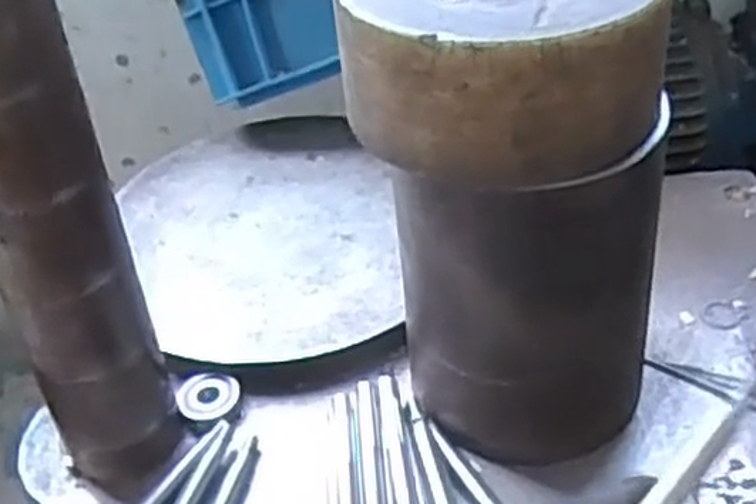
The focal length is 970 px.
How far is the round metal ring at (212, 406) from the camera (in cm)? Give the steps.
Edge pixels: (174, 397), (241, 397)
Actual size ≈ 3.8 cm
Size in the image = 241 - 174 = 67 px
Distance from the camera = focal length × actual size / size in the image = 970 × 3.8 / 67 = 55.0 cm
